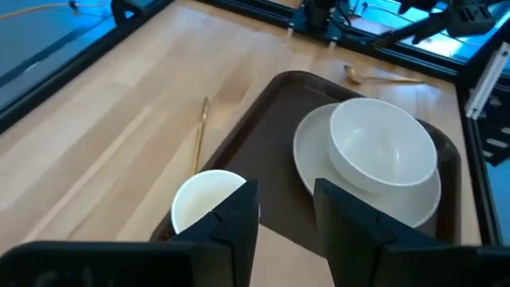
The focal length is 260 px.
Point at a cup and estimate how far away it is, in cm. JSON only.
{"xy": [209, 186], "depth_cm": 28.4}
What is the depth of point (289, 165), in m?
0.404
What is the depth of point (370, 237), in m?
0.061
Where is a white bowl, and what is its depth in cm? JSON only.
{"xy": [381, 148], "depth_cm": 42.1}
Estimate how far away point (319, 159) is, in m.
0.406
